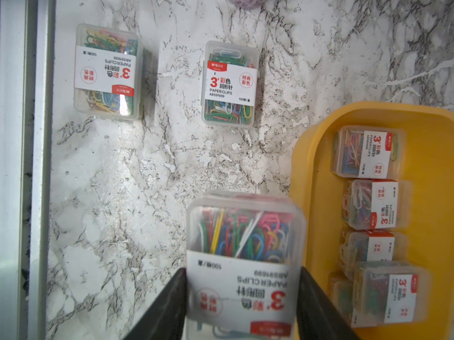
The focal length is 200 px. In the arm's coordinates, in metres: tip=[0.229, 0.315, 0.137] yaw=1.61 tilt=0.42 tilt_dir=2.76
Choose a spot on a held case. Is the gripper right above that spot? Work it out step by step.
Held case: at (241, 236)
Where the gripper would land: (243, 280)
Offset right in the picture ≈ -0.003 m
Offset up in the picture ≈ 0.025 m
Picture right, in the arm's axes = (cos(yaw), sin(yaw)) = (cos(1.61), sin(1.61)) = (-0.039, 0.999)
Picture up, in the arm's axes = (-sin(yaw), cos(yaw)) = (-0.999, -0.039)
Move = offset right * picture right + offset up * picture up = -0.003 * (-0.039, 0.999) + 0.025 * (-0.999, -0.039) = (-0.025, -0.004) m
New position = tip + move = (0.229, 0.315) + (-0.025, -0.004) = (0.204, 0.311) m
Length of the move = sqrt((-0.025)^2 + (-0.004)^2) = 0.025 m
Lined up (within 0.02 m)? 0.025 >= 0.02, so no
